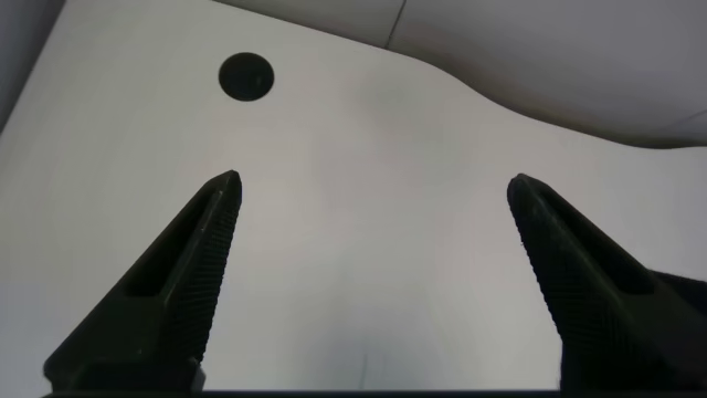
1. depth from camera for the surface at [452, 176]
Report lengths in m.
About 0.406 metres.
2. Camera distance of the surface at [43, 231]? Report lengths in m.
About 0.329 metres.
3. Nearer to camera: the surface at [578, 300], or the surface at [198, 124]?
The surface at [578, 300].
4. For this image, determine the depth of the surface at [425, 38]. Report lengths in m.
About 0.440 metres.
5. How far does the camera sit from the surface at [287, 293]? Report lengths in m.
About 0.350 metres.
